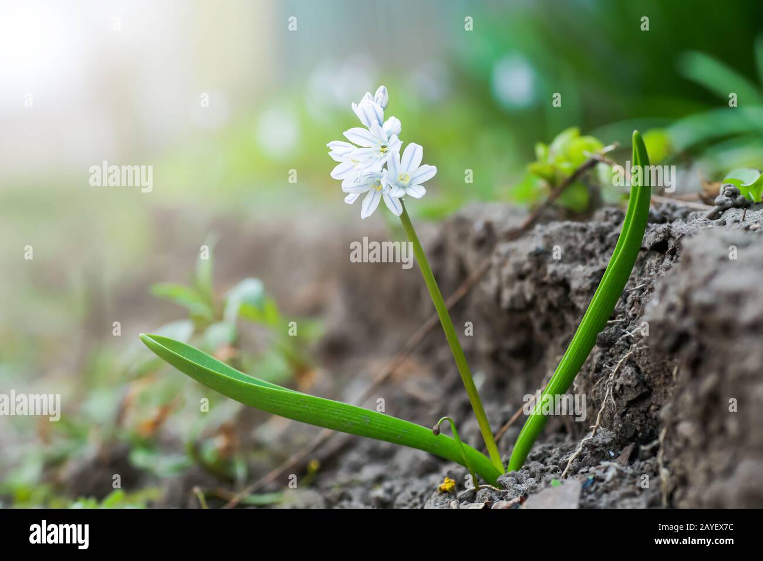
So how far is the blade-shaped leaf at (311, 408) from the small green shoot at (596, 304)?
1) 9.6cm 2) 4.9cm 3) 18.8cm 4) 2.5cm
1
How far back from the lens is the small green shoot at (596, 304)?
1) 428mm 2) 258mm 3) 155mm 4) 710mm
2
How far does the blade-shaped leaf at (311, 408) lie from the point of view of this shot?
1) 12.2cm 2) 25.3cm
2
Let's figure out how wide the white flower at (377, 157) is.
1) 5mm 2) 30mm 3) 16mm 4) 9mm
2
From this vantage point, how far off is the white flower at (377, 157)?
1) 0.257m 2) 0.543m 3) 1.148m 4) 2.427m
1
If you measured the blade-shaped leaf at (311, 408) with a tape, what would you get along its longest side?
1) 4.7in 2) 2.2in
1
